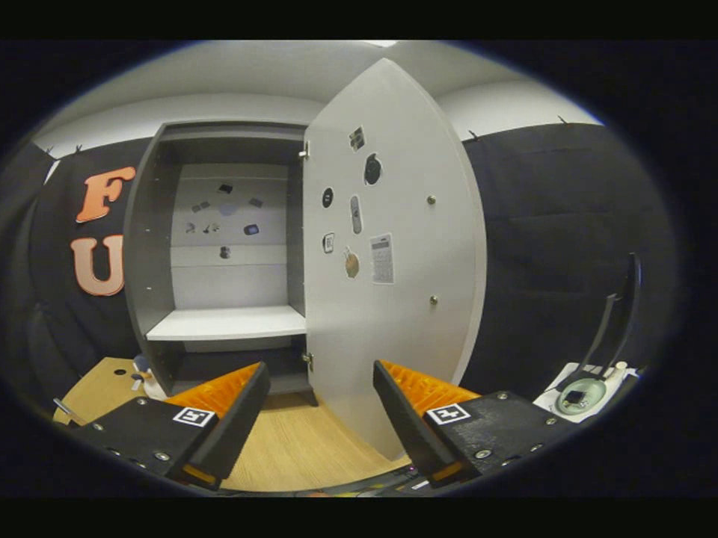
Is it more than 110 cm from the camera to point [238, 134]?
no
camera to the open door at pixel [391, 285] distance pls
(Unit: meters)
That's 0.235 m.
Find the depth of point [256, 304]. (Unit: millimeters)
Approximately 717 mm.
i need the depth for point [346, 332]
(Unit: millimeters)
I'd say 327 mm.
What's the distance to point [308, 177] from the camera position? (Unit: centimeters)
Depth: 45.9 cm.
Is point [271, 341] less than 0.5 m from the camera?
no
